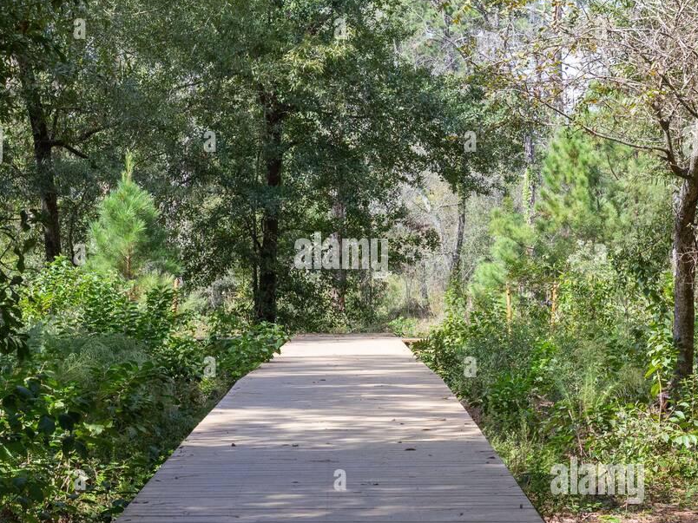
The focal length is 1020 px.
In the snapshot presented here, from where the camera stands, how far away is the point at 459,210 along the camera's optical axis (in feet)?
131

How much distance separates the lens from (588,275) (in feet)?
65.3

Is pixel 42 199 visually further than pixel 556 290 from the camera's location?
Yes

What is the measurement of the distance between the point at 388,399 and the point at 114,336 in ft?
13.7

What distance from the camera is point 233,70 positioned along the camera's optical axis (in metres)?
19.4

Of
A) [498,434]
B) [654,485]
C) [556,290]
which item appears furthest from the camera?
[556,290]

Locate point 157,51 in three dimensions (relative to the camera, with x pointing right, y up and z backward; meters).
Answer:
(-3.50, 3.84, -18.69)

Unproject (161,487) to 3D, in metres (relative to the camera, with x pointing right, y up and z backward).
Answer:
(-1.16, -1.40, -6.26)

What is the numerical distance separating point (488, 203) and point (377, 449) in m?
40.9

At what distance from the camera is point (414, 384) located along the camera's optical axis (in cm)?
1090

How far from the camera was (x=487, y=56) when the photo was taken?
10.3 meters

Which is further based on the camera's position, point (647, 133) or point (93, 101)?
point (93, 101)

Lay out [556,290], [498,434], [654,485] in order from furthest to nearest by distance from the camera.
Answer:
[556,290] → [498,434] → [654,485]

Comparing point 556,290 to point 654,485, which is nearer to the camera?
point 654,485

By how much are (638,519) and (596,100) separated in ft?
12.6

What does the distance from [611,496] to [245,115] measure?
13.2 m

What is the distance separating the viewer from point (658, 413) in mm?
9690

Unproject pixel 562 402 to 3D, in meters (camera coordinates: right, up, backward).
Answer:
(2.21, -1.46, -10.51)

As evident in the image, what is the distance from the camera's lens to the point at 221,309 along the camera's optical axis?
71.6ft

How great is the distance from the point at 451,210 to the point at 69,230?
26.9m

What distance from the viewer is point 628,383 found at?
10798mm

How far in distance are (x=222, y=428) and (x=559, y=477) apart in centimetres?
297

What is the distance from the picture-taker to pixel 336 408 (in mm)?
9318
